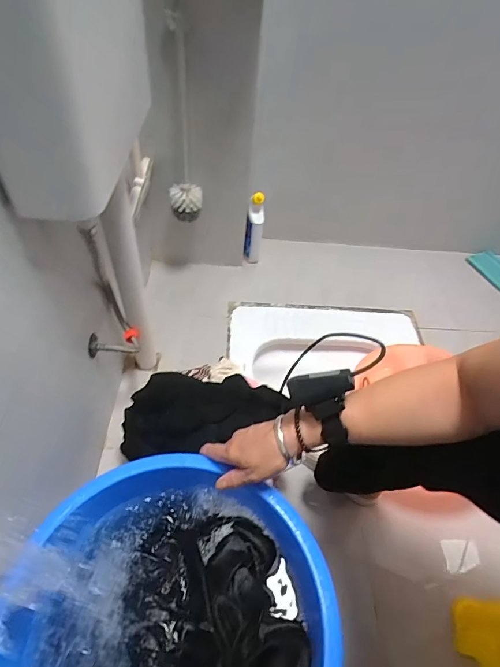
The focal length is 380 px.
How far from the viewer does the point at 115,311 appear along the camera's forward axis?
31.29 inches

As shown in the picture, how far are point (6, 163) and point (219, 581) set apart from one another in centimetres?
51.1

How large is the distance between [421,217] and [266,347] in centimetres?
60.6

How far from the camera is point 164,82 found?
0.785 metres

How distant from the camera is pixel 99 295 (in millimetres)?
737

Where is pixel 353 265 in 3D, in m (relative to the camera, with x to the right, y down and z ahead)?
(0.350, -0.229, 1.292)

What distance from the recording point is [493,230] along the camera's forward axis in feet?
4.099

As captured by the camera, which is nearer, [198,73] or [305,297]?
[198,73]

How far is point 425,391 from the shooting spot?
0.393m

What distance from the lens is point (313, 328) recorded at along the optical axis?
1140 mm

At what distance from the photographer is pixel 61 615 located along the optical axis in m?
0.431

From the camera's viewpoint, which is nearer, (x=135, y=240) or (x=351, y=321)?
(x=135, y=240)

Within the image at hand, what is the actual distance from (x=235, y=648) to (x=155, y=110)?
0.929 meters

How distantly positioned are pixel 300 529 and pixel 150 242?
37.75 inches

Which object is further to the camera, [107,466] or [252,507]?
[107,466]

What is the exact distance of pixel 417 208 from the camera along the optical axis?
1.096 m

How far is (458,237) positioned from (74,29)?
1172 millimetres

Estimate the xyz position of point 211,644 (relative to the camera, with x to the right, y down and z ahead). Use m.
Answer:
(-0.040, 0.327, 0.403)

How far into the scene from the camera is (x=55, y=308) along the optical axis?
61.5cm

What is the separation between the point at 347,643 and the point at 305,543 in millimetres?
372

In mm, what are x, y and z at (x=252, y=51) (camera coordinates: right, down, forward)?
(4, -576, 781)

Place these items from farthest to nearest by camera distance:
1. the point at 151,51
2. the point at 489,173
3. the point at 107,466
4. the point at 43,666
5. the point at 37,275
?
1. the point at 489,173
2. the point at 107,466
3. the point at 151,51
4. the point at 37,275
5. the point at 43,666

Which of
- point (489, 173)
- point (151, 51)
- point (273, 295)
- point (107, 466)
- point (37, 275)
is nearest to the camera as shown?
point (37, 275)
